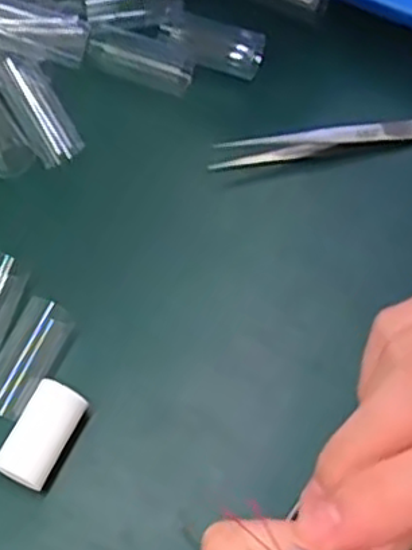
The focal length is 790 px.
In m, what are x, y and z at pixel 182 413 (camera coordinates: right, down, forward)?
(-0.010, 0.057, 0.323)

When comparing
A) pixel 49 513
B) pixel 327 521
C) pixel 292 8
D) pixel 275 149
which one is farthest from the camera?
pixel 292 8

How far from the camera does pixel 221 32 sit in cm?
39.7

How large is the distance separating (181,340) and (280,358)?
0.043 metres

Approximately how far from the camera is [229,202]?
36.8cm

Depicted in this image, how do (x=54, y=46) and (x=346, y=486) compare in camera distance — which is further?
(x=54, y=46)

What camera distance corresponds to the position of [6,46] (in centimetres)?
38.8

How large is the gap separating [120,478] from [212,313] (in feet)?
0.268

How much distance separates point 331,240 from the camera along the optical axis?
0.365 meters

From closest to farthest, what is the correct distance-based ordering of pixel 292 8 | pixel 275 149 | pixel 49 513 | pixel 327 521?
pixel 327 521
pixel 49 513
pixel 275 149
pixel 292 8

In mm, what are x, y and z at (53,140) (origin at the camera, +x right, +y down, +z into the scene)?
(-70, -61, 368)

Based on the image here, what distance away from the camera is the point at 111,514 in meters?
0.301

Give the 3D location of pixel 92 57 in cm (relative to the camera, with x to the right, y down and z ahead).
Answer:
(-5.6, -10.5, 39.6)

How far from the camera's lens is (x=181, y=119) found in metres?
0.387

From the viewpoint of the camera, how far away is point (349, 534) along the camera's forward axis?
0.537ft

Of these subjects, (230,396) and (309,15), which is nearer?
(230,396)

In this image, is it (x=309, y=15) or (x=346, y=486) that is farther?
(x=309, y=15)

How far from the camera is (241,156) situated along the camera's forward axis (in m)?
0.376

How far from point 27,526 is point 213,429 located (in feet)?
0.275

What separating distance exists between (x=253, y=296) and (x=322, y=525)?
188 millimetres

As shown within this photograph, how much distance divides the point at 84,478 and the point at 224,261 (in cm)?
11.4

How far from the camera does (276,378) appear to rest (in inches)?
13.08

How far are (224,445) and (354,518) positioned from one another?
0.512 ft
